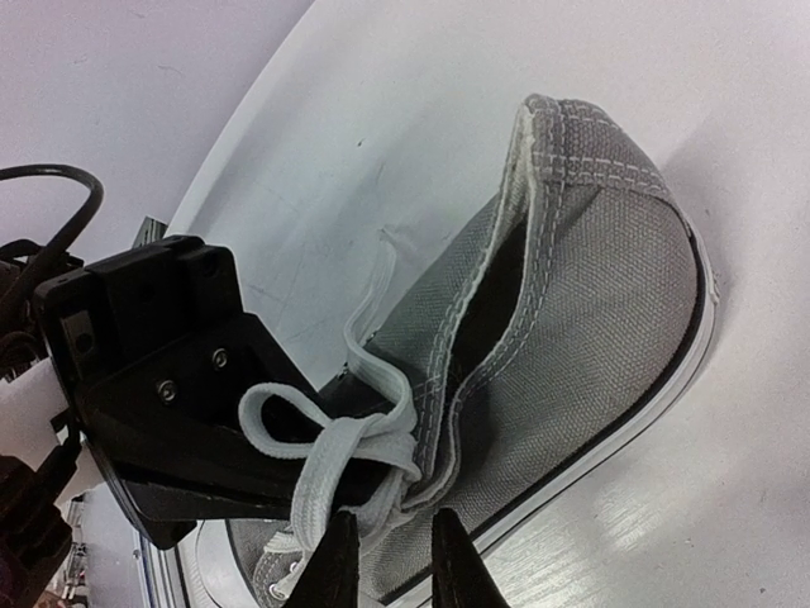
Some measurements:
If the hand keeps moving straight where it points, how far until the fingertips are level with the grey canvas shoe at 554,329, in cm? 2.0
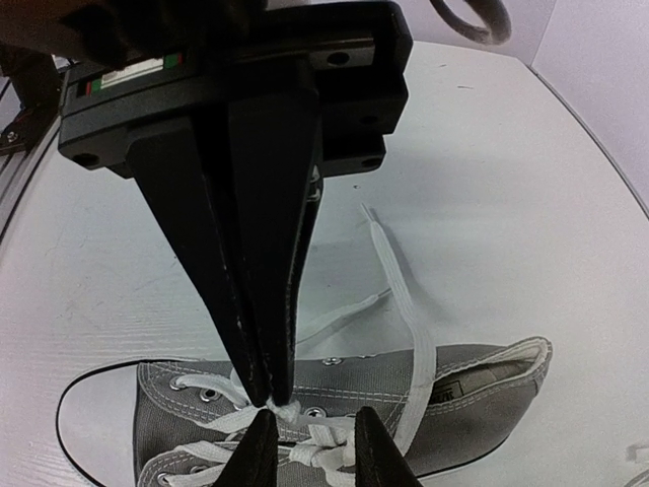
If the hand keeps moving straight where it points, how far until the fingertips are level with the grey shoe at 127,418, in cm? 2.0
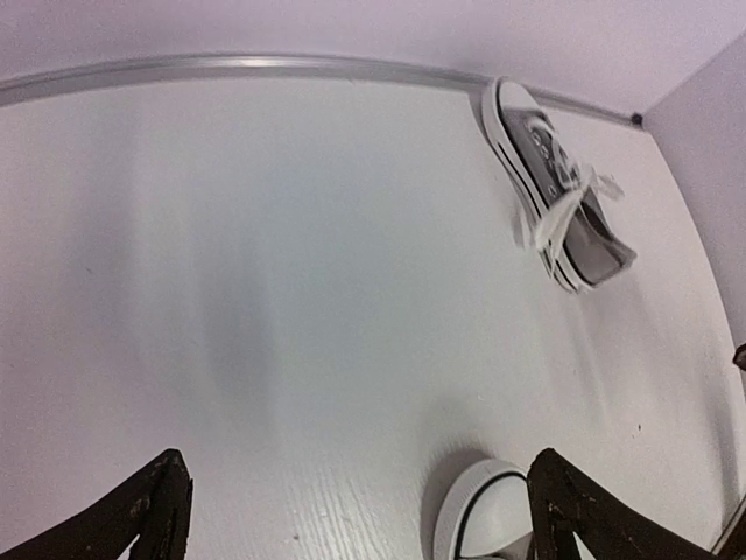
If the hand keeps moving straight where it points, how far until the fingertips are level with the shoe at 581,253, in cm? 24.7
